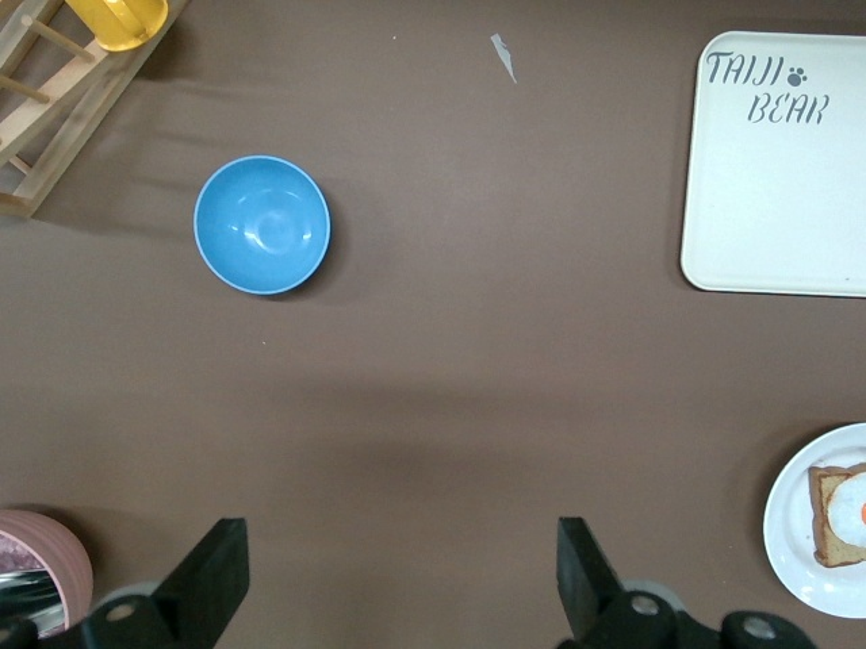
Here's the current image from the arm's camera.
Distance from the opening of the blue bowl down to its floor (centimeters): 3.6 centimetres
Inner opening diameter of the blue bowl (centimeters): 12.4 centimetres
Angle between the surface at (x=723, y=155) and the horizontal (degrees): 0°
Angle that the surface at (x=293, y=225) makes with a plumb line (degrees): 80°
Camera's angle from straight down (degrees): 5°
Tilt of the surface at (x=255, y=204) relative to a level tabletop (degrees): 22°
